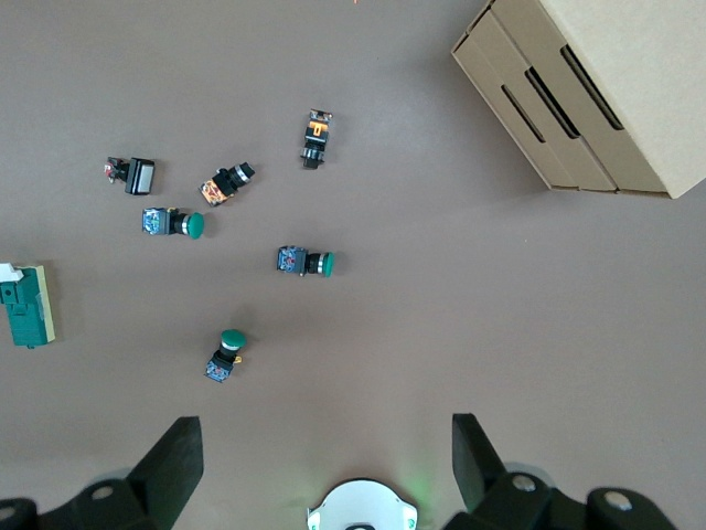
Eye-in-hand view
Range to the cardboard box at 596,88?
360 millimeters

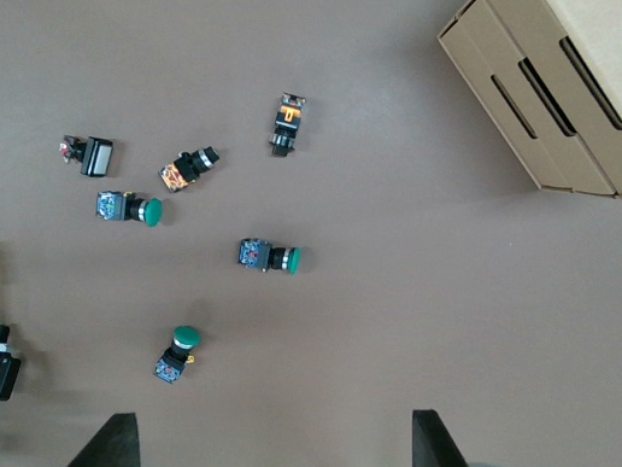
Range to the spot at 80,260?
655 millimeters

